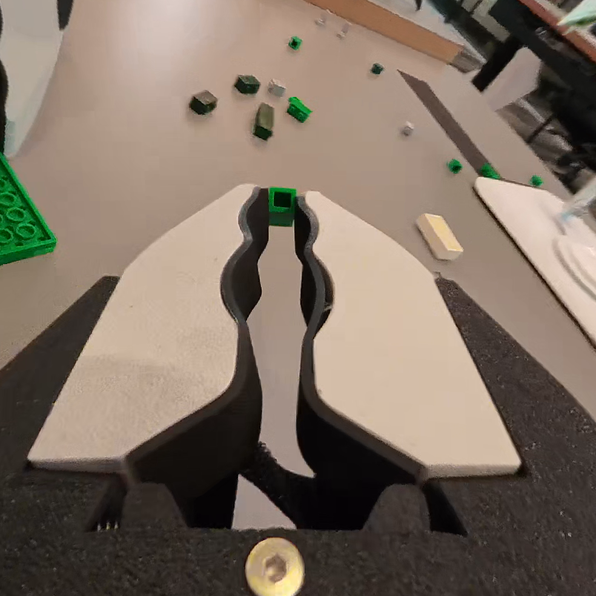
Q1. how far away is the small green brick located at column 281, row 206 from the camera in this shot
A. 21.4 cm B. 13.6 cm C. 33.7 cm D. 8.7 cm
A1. B.

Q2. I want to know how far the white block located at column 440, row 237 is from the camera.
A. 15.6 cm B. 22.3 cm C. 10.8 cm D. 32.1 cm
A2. D.

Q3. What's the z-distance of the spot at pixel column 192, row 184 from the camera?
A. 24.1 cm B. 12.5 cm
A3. A.

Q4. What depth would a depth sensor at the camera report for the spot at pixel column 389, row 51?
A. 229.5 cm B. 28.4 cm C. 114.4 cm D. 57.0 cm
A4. D.

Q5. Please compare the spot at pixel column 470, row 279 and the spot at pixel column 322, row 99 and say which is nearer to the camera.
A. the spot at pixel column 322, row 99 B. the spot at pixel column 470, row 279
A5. B.

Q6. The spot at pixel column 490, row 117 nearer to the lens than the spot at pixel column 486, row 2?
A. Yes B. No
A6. A.

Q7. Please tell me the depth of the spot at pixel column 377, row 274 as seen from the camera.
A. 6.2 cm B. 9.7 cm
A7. B.

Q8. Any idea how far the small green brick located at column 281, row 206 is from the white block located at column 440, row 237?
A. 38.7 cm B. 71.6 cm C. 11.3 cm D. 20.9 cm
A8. D.

